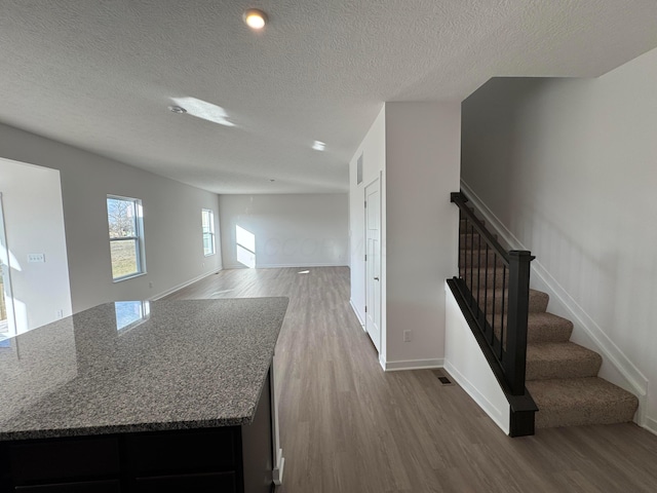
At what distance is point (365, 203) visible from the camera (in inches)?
141

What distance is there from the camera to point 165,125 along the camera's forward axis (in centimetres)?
297

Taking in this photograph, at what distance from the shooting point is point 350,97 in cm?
237

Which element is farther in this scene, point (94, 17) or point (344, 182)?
point (344, 182)

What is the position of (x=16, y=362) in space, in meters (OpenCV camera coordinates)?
(-1.21, 0.45, 1.09)

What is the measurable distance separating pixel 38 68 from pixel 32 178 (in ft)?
8.23

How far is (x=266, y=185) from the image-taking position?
24.0 ft

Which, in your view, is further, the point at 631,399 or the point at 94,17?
the point at 631,399

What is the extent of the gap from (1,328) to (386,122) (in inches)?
221

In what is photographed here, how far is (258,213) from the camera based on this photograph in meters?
9.34

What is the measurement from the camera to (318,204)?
9.43 meters

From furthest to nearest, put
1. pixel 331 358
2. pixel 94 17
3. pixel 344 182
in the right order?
pixel 344 182
pixel 331 358
pixel 94 17

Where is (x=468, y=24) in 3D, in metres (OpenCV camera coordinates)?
(0.75, -1.20, 1.51)

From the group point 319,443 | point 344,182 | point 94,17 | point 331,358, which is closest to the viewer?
point 94,17

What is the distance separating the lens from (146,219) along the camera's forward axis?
5352 mm

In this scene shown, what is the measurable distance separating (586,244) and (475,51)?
5.90 ft

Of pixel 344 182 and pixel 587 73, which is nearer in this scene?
pixel 587 73

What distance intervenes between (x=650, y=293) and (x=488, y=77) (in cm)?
186

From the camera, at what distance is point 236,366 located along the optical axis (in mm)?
1019

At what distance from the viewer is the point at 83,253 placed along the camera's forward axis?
3867mm

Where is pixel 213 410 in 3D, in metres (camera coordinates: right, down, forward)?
(-0.32, 0.45, 0.77)

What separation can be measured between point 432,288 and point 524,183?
5.17 feet

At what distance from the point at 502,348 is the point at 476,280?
94 cm
